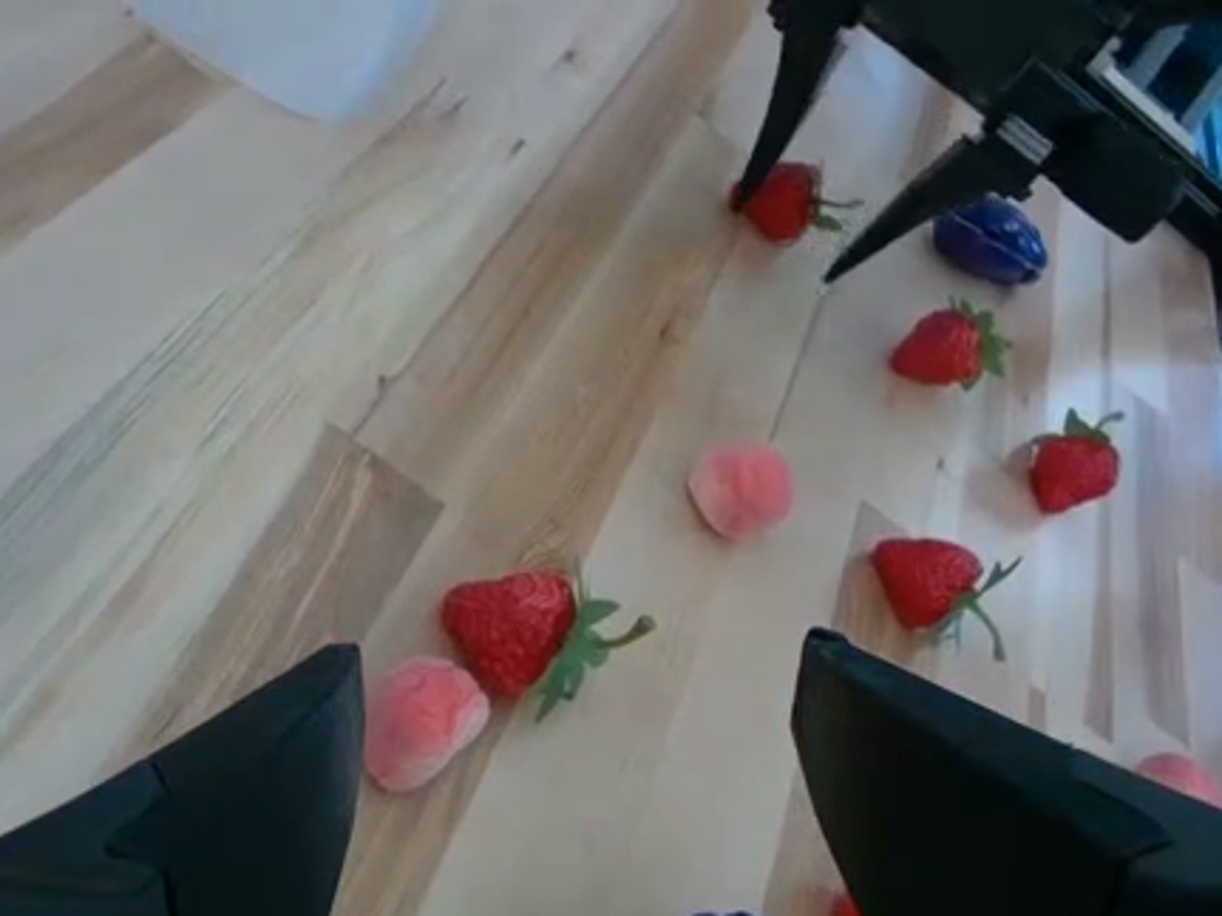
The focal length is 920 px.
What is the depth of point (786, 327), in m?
0.37
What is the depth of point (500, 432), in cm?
28.2
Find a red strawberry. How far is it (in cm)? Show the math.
Pixel: (1075, 472)
Opposite edges: (1075, 412), (1075, 503)
Size in the image = 503 - 412 = 91 px
Actual size ≈ 4.0 cm
Depth = focal length * actual size / size in the image = 920 * 4.0 / 91 = 40.4 cm
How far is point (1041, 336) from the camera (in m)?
0.47
